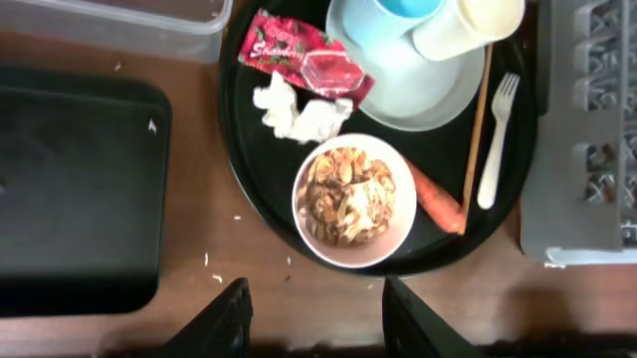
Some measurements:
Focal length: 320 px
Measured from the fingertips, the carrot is 10.8 inches away.
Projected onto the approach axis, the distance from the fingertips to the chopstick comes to 10.1 inches.
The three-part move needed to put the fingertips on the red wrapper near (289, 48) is 1.1 inches to the left, 1.9 inches up and 10.4 inches forward.
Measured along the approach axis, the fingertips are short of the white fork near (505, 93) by 12.7 inches.
